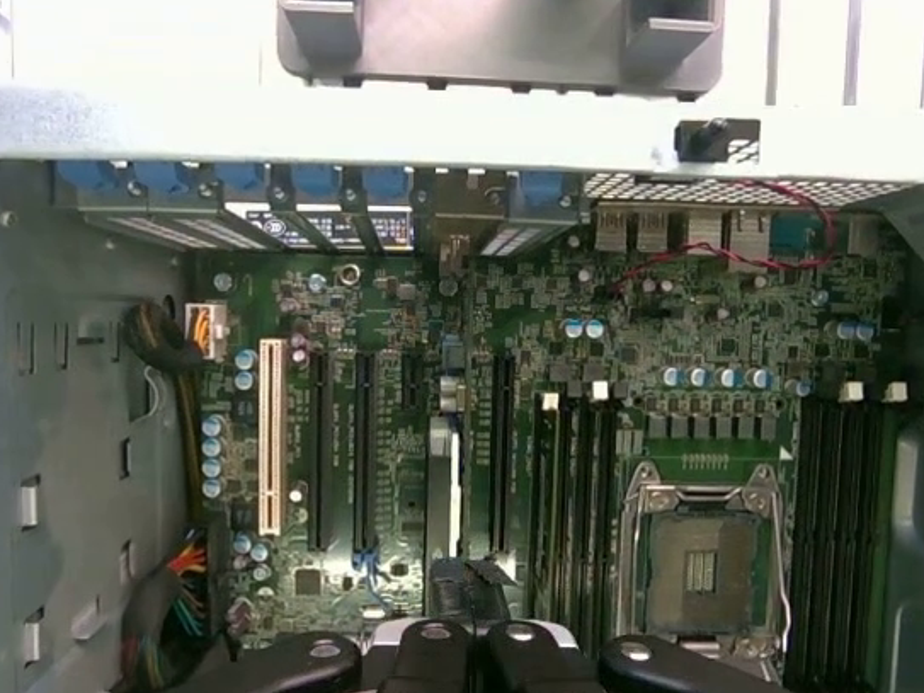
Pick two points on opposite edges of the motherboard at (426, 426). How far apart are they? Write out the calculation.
Physical size ~ 27.3 cm
Edge pixels: (201, 422), (799, 434)
Apparent size = sqrt((799 - 201)**2 + (434 - 422)**2) = 598 px
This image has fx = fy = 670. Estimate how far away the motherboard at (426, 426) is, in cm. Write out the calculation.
Distance = focal length * physical size / apparent size = 670 * 27.3 / 598 = 30.6 cm
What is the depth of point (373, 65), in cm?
30.8
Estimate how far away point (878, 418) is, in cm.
30.5
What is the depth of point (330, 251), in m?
0.297
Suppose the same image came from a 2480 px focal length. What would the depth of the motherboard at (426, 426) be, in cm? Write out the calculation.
Distance = focal length * physical size / apparent size = 2480 * 27.3 / 598 = 113.2 cm
